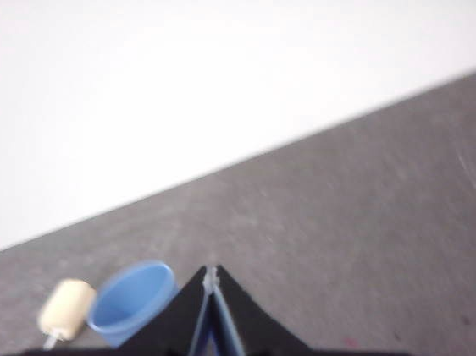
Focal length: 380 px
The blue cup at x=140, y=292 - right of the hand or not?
no
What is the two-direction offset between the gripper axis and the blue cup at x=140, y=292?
left: 6.9 cm and down: 14.4 cm
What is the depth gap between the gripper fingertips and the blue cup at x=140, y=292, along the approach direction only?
19.8 cm
